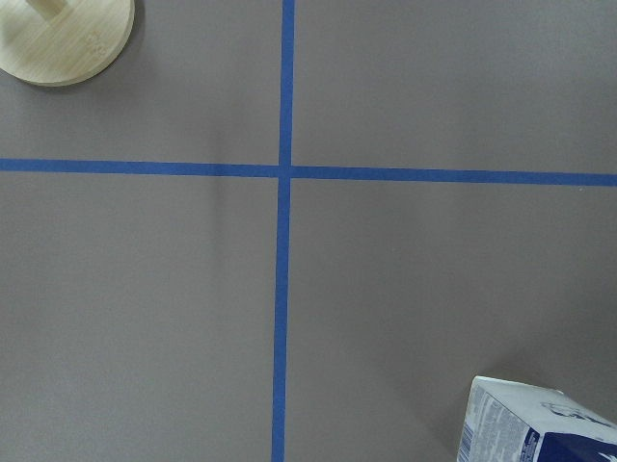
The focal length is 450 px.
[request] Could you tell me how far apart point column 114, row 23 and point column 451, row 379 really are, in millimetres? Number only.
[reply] 396
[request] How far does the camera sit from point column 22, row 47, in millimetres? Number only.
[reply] 362
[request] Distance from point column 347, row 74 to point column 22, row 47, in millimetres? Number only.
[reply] 265
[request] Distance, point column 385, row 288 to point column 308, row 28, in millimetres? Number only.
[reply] 224
